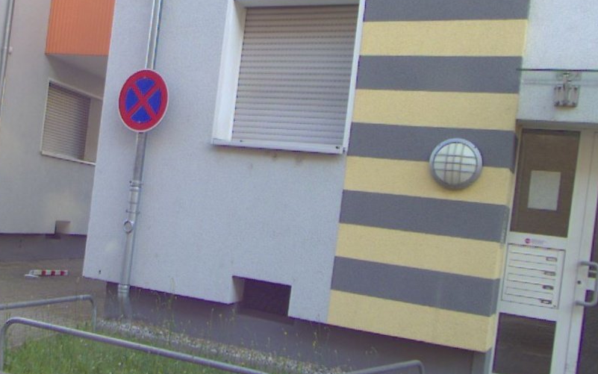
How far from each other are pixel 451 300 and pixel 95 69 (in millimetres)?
9536

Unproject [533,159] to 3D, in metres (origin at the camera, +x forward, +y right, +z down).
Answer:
(6.49, 1.84, -0.21)

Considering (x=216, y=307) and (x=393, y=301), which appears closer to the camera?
(x=393, y=301)

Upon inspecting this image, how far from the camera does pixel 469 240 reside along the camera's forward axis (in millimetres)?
6148

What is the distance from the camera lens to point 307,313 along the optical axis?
21.4 feet

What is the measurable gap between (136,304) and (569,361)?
380 cm

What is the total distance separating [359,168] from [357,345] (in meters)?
1.46

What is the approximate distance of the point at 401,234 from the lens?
6371 mm

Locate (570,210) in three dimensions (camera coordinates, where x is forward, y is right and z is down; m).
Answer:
(6.39, 2.08, 0.19)

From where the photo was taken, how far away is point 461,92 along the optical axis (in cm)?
627

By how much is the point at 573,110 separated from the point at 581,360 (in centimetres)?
187

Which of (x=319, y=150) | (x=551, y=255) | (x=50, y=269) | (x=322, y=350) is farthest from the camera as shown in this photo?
(x=50, y=269)

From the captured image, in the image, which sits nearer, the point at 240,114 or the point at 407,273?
the point at 407,273

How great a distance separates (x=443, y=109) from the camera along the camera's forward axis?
6.34 m

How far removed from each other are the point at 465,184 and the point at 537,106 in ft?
2.54

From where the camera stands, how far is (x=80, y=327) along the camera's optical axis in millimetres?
6564

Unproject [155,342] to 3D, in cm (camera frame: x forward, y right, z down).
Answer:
(656, -130, 136)

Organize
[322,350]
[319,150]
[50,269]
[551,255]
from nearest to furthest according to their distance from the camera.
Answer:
1. [322,350]
2. [551,255]
3. [319,150]
4. [50,269]

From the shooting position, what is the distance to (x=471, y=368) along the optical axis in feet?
20.4

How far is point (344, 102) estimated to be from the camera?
6920mm

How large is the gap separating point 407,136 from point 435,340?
1.59 meters

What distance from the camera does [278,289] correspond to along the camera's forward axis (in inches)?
274

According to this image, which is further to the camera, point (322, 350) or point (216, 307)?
point (216, 307)
